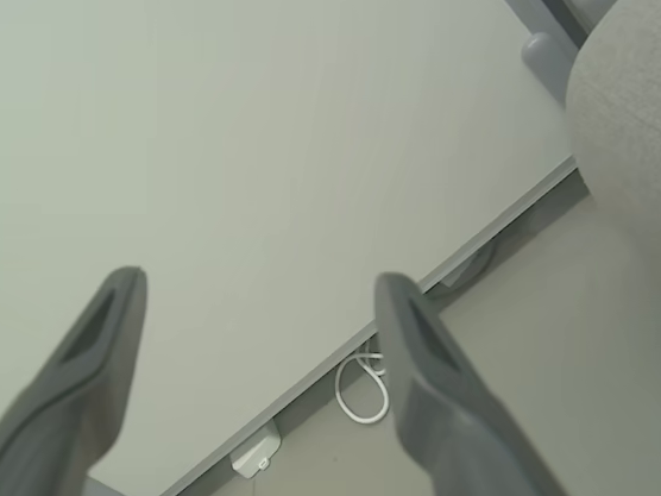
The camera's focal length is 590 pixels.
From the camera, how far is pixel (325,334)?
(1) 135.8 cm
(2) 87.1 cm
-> 2
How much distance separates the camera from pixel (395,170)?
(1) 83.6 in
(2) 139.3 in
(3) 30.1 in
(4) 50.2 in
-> 3
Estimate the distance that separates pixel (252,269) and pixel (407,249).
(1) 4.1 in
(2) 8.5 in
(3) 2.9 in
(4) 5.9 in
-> 2
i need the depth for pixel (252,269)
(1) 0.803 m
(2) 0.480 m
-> 1
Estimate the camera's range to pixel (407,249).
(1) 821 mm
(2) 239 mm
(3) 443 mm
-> 1
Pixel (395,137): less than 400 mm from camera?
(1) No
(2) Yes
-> 1
